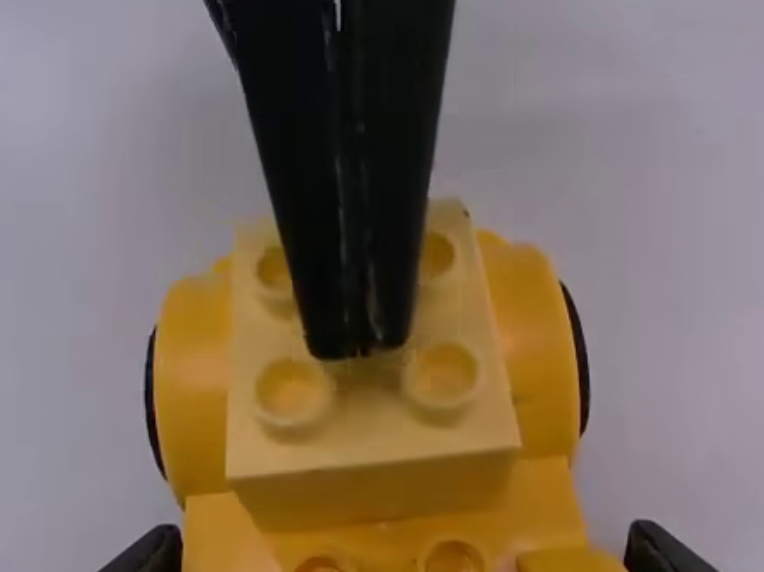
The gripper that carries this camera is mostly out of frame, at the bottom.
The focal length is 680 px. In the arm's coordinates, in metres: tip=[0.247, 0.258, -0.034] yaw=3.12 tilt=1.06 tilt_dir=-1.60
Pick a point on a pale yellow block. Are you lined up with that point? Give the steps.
Pale yellow block: at (369, 424)
Where the gripper would land if lowered vertically: (409, 564)
Offset right in the image ≈ -0.004 m
Offset up in the image ≈ 0.008 m
Image right, in the arm's axes = (cos(yaw), sin(yaw)) = (cos(3.12), sin(3.12)) = (-1.000, 0.022)
Image up, in the arm's axes = (-sin(yaw), cos(yaw)) = (-0.022, -1.000)
Move = offset right × image right + offset up × image up = -0.004 × (-1.000, 0.022) + 0.008 × (-0.022, -1.000) = (0.004, -0.008) m
Target = tip + move = (0.247, 0.258) + (0.004, -0.008) = (0.251, 0.250) m
Distance to move = √(0.004² + (-0.008)²) = 0.009 m
Lined up (within 0.02 m)? 0.009 < 0.02, so yes
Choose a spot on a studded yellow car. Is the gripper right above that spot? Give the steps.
Studded yellow car: at (241, 533)
Where the gripper would land if lowered vertically: (409, 564)
Offset right in the image ≈ -0.021 m
Offset up in the image ≈ 0.002 m
Image right, in the arm's axes = (cos(yaw), sin(yaw)) = (cos(3.12), sin(3.12)) = (-1.000, 0.022)
Image up, in the arm's axes = (-sin(yaw), cos(yaw)) = (-0.022, -1.000)
Move = offset right × image right + offset up × image up = -0.021 × (-1.000, 0.022) + 0.002 × (-0.022, -1.000) = (0.021, -0.002) m
Target = tip + move = (0.247, 0.258) + (0.021, -0.002) = (0.268, 0.256) m
Distance to move = √(0.021² + (-0.002)²) = 0.021 m
Lined up (within 0.02 m)? 0.021 ≥ 0.02, so no
